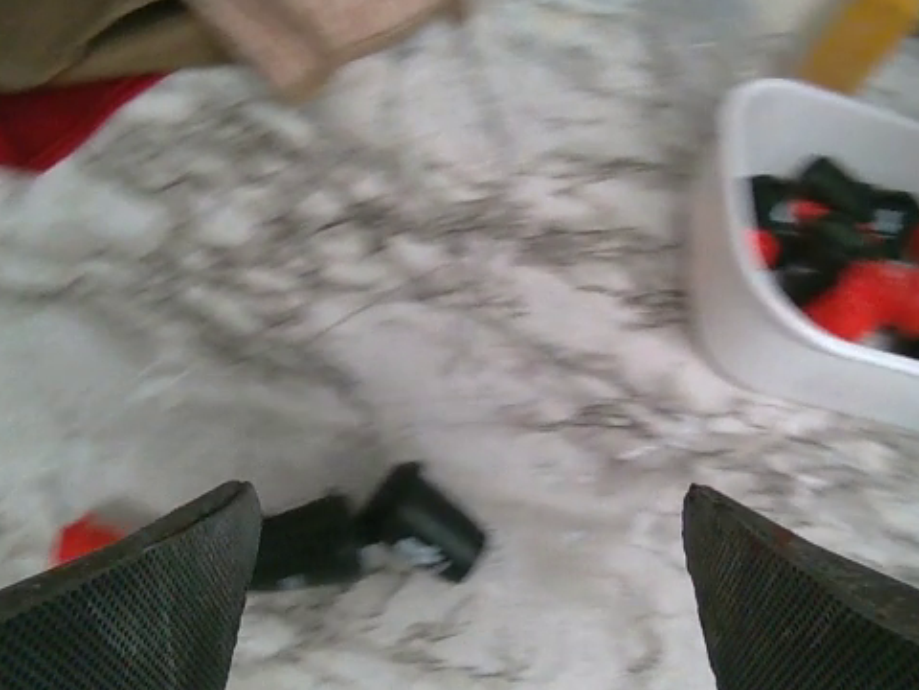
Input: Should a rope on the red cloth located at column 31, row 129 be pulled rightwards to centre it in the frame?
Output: yes
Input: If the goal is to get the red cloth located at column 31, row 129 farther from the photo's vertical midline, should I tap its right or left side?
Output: right
